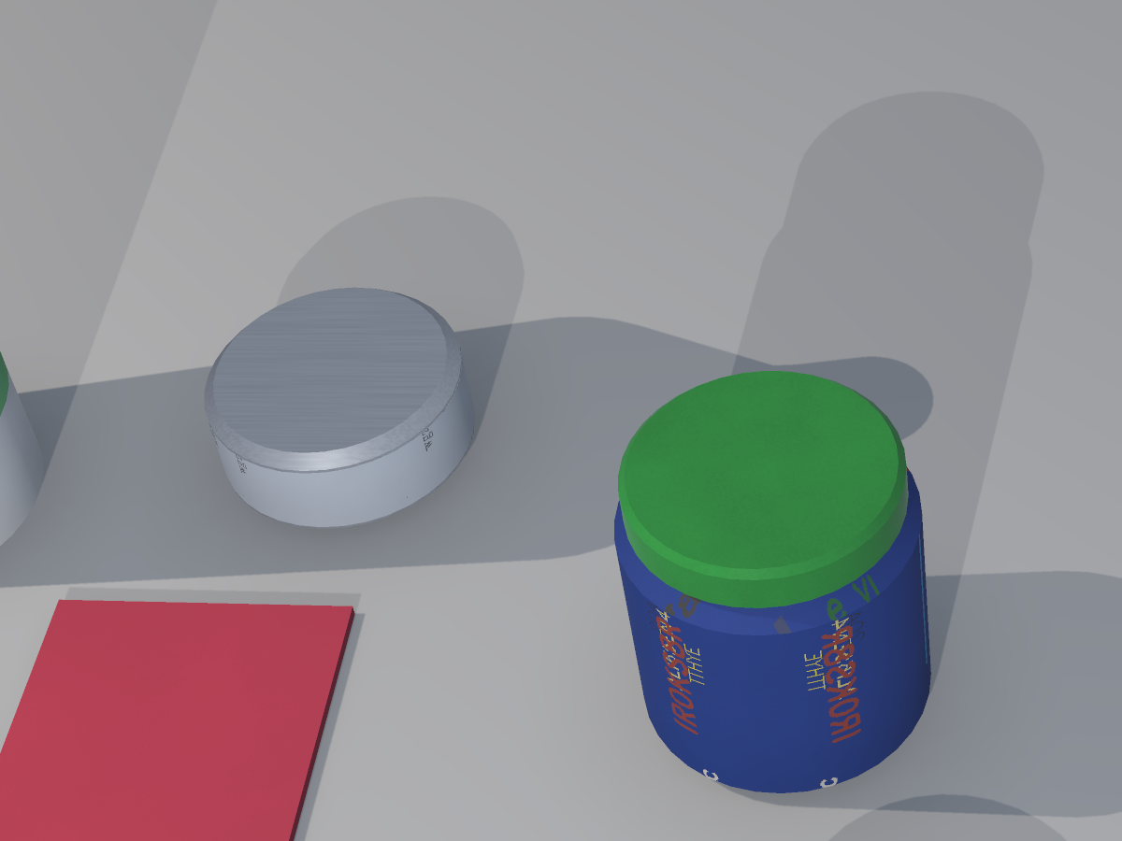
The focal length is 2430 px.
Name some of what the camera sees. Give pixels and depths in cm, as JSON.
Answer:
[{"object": "jar", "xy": [775, 580], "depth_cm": 62.1}]

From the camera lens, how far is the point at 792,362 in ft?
2.654

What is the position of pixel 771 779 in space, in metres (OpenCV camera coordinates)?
(0.058, 0.100, 0.675)

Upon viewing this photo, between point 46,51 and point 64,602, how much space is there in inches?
12.39

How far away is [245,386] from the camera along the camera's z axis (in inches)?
30.96

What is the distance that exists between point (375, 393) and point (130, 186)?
0.203 meters

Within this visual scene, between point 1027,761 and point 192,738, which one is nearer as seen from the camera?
point 1027,761

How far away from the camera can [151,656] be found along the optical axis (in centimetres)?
75.1

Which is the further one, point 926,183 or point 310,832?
point 926,183

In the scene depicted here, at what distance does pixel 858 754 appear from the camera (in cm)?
67.3

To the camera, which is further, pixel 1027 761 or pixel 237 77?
pixel 237 77

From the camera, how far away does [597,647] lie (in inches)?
28.88

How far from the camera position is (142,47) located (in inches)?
39.13

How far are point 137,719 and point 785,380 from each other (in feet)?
0.738

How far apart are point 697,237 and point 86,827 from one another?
30.3cm

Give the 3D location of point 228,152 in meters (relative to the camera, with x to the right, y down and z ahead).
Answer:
(-0.128, -0.103, 0.935)

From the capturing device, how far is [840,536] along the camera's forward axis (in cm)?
62.4

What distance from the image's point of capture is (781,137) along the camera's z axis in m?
0.893
